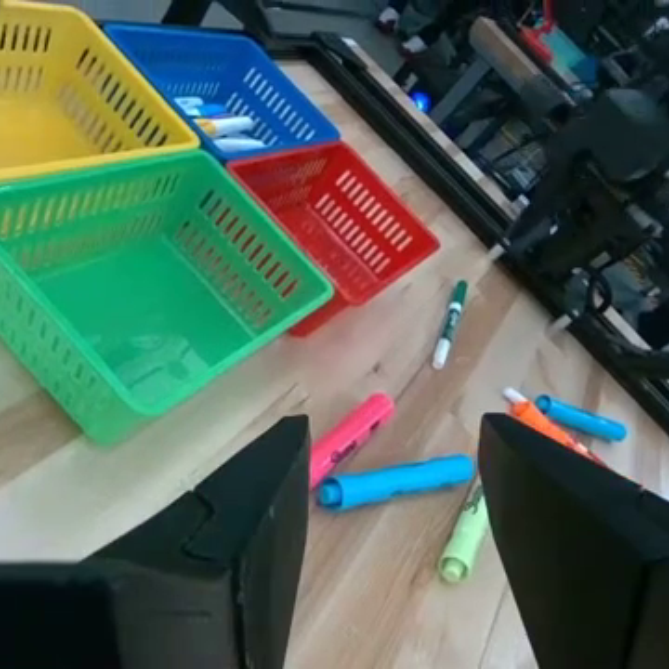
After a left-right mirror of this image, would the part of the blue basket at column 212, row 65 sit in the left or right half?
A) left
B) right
B)
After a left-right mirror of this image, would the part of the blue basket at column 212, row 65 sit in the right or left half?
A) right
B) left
A)
